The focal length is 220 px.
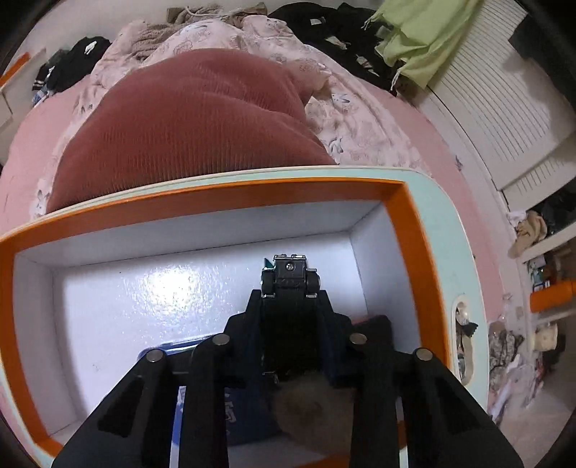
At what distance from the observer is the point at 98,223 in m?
0.074

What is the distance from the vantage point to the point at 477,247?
0.501 meters

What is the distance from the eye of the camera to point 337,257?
148 mm

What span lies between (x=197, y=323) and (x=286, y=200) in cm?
8.6

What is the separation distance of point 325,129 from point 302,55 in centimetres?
19.5

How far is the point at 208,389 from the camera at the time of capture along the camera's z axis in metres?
0.052

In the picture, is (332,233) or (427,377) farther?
(332,233)

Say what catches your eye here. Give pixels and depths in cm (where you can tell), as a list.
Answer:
- red-brown cushion (194, 119): 13.2 cm
- orange box (216, 194): 8.2 cm
- grey fluffy pompom (309, 414)
- blue packet (248, 410)

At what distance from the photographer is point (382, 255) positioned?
0.123m

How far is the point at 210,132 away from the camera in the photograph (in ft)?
0.452

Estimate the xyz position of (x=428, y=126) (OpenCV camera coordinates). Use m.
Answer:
(0.574, -0.463, 0.676)

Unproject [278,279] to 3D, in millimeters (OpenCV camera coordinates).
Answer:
(-4, 18, 106)

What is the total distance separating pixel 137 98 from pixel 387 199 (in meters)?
0.195

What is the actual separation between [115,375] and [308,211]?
0.525 ft

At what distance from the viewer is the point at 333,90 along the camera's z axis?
509 millimetres

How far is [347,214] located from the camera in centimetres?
12.6

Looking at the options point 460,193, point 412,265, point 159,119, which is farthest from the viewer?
point 460,193

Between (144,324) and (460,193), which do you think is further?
(460,193)
